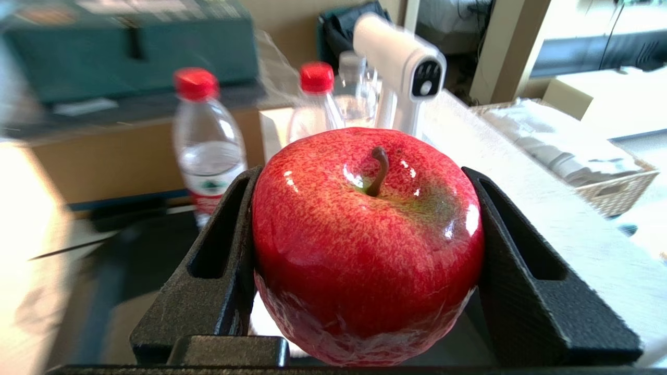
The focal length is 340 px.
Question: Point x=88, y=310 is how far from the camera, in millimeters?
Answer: 358

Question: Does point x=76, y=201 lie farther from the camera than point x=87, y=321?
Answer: yes

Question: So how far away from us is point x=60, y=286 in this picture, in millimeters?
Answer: 406

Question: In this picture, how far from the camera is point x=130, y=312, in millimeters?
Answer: 388

